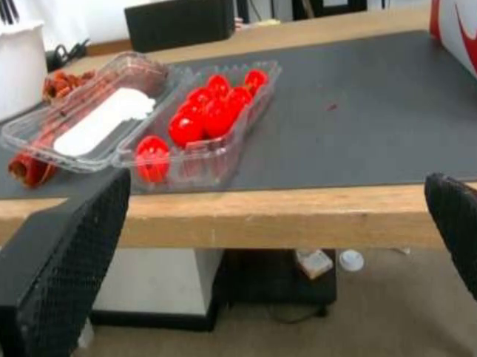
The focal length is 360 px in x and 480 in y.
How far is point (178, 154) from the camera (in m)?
0.259
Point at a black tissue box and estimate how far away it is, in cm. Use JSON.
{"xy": [199, 18], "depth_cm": 77.7}
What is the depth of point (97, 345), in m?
1.253
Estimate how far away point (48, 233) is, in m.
0.085
